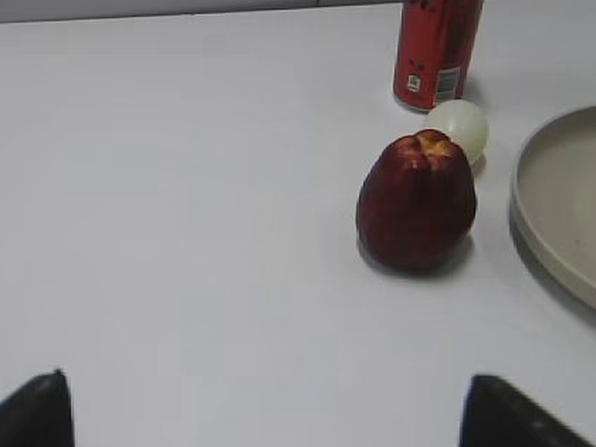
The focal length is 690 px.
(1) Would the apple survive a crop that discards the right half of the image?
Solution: No.
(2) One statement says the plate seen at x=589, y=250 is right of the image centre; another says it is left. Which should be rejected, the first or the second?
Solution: The second.
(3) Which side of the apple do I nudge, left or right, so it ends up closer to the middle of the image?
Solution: Right.
